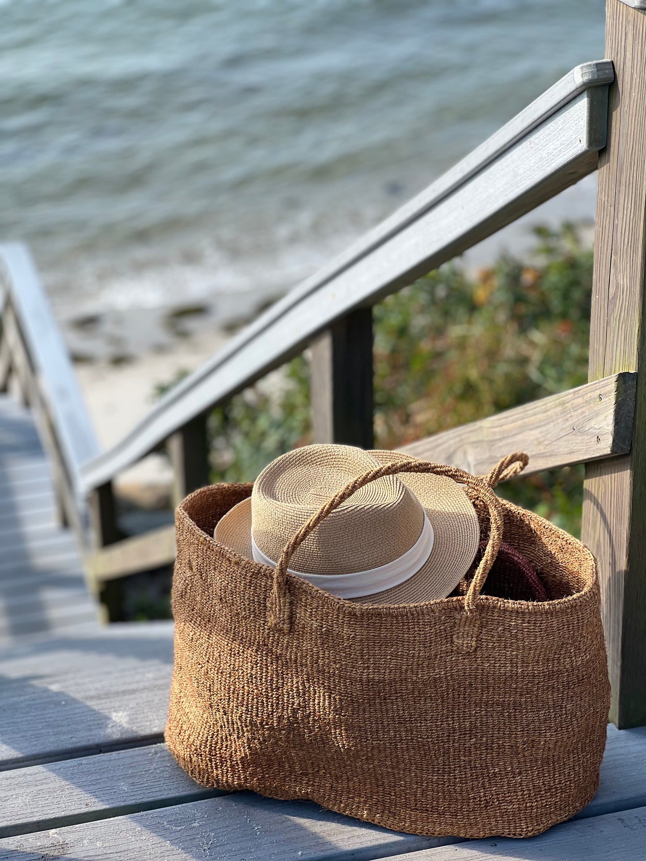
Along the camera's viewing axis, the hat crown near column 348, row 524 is 4.5 feet out.
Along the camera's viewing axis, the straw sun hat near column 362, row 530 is 4.5 feet out.
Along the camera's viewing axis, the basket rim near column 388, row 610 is 4.3 feet out.
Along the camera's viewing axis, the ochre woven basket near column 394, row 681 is 4.4 feet out.
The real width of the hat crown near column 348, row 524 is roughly 0.6 feet.
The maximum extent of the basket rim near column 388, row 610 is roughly 1.4 feet.
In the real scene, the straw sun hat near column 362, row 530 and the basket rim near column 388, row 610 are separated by 0.3 feet, point to point.
